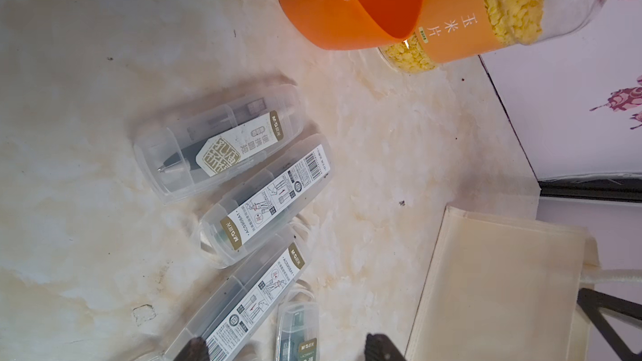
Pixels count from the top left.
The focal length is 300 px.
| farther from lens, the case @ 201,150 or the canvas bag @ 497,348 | canvas bag |
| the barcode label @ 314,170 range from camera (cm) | 25.7 |
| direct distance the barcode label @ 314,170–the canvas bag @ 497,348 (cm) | 29.2 |
